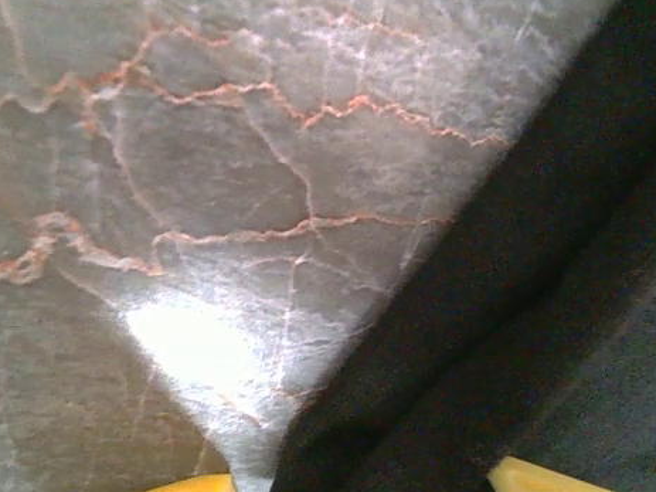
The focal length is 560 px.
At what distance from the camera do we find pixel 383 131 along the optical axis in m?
0.07

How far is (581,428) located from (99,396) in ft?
0.29

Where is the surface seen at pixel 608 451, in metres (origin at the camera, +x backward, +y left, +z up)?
(-0.113, -0.059, -0.043)

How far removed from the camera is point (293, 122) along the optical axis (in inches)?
2.50

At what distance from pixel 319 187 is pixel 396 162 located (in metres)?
0.01

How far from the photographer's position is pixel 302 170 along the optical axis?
0.219ft

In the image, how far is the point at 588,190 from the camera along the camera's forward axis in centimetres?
7.6

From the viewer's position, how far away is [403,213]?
75mm

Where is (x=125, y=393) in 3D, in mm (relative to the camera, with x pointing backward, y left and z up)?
(-73, 27, -20)

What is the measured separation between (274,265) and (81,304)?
0.076ft

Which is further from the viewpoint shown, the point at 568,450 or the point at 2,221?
the point at 568,450

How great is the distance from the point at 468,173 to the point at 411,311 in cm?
2.1

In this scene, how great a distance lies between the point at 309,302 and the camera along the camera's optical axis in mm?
77

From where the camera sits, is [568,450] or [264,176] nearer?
[264,176]

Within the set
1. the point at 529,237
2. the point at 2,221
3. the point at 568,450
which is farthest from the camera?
the point at 568,450

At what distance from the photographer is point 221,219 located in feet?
0.22

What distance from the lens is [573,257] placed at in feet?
0.26

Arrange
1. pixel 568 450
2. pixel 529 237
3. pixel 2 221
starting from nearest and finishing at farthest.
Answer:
1. pixel 2 221
2. pixel 529 237
3. pixel 568 450

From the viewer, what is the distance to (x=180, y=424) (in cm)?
8.0

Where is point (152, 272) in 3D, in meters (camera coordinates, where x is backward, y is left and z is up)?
(-0.066, 0.021, -0.003)

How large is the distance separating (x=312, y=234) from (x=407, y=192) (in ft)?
0.04

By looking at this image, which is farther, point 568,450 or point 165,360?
point 568,450
